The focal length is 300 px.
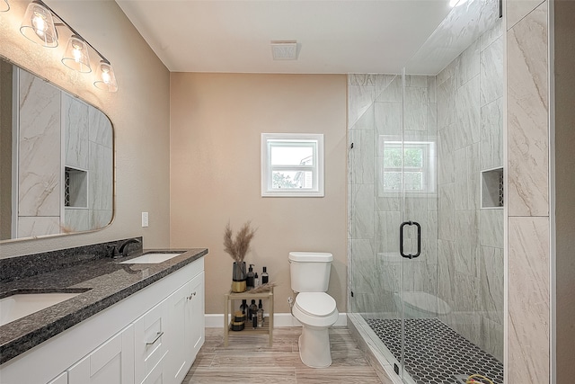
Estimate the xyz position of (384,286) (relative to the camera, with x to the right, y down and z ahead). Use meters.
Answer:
(0.76, 0.75, 2.37)

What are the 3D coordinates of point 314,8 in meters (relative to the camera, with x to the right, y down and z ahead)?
(0.18, -1.27, 2.07)

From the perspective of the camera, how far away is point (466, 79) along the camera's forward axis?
4.99 ft

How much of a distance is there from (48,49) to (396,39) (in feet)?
7.75

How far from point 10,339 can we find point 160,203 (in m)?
2.22

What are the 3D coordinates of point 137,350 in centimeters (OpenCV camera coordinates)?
(-62, 66, 125)

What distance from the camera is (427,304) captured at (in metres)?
1.82

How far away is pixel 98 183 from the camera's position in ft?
6.01

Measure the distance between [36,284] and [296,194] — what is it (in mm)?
2197

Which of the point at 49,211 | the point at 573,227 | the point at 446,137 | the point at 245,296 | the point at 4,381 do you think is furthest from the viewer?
the point at 245,296

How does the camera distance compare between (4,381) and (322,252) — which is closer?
(4,381)

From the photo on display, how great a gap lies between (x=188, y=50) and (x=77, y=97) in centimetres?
125

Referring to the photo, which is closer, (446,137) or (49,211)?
(49,211)

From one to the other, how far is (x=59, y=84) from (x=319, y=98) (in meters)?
2.21

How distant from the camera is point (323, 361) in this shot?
2262 mm

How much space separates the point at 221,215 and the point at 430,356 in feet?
6.91

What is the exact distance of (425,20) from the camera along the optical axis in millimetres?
2207

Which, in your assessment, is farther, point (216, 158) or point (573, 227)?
point (216, 158)

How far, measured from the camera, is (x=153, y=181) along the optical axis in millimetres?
2646

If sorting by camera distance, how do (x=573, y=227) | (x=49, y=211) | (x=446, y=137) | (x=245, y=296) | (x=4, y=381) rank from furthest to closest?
(x=245, y=296) > (x=446, y=137) > (x=49, y=211) > (x=573, y=227) > (x=4, y=381)

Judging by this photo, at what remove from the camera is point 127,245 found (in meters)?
2.03

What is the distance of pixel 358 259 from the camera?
293 cm

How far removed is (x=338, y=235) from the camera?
121 inches
